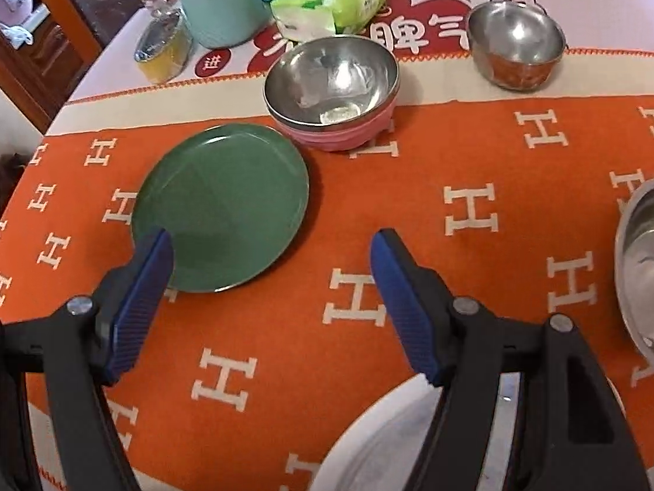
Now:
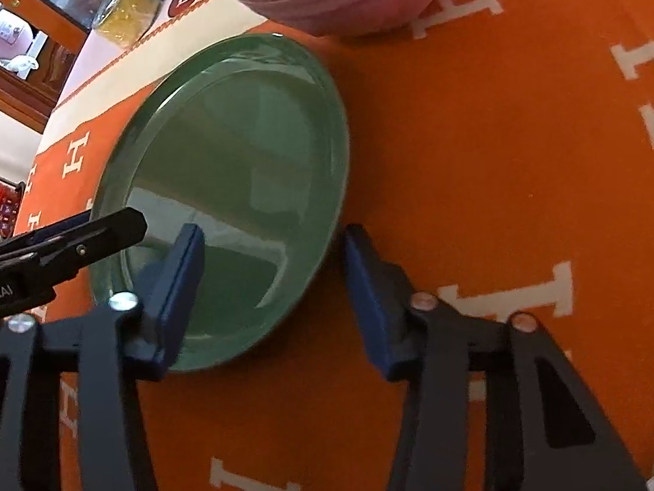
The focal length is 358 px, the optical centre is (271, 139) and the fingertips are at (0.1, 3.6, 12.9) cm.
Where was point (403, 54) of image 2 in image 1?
[341, 163]
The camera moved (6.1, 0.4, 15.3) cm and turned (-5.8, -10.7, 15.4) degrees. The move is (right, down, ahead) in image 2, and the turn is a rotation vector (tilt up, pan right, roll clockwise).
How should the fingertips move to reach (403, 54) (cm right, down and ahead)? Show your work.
In image 1: (341, 163)
Lens distortion: too large to triangulate
Depth by eye ≈ 14.9 cm
Right of the camera ≈ 5.9 cm
Down from the camera ≈ -3.8 cm
From the fingertips = (right, down, depth) − fingertips = (5.9, -3.8, 14.9) − (0.1, 3.6, 12.9) = (5.8, -7.4, 2.0) cm
Would closing now pinch that exact spot? no
